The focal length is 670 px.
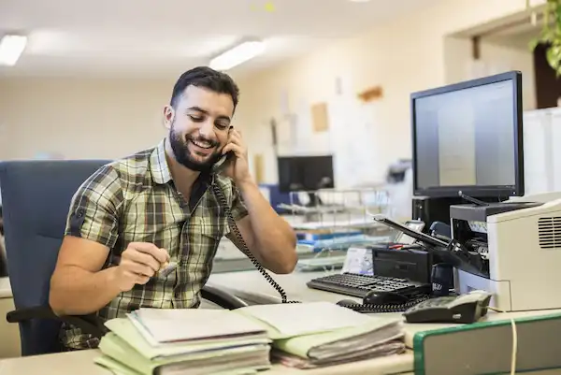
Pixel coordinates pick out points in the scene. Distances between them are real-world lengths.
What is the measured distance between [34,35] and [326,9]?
231 cm

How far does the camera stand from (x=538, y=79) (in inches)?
193

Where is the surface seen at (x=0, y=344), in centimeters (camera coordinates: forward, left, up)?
(206, 86, -48)

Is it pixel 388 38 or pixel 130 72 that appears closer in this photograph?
pixel 388 38

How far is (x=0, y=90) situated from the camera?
7258 mm

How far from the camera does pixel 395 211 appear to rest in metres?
3.11

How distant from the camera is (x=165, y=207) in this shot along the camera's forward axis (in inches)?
65.5

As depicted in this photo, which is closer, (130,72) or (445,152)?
(445,152)

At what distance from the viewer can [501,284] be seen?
1.35 meters

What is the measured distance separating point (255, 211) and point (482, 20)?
318 cm

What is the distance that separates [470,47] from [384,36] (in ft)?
2.67

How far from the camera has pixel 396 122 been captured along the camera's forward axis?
5.30 m

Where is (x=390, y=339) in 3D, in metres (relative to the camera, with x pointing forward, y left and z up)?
(1.16, -0.19, -0.26)

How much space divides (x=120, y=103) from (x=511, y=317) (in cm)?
695

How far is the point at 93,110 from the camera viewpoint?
7.66 meters

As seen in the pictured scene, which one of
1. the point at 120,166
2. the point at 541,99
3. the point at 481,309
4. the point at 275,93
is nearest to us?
the point at 481,309

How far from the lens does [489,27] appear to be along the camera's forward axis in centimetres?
457

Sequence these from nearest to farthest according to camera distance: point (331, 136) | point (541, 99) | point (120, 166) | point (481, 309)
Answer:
point (481, 309)
point (120, 166)
point (541, 99)
point (331, 136)

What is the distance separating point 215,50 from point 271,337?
214 inches

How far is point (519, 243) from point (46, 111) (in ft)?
22.6

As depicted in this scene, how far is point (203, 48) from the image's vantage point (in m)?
6.14

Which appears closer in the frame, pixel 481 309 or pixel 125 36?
pixel 481 309

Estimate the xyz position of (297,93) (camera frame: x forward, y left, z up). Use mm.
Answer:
(6926, -178, 974)
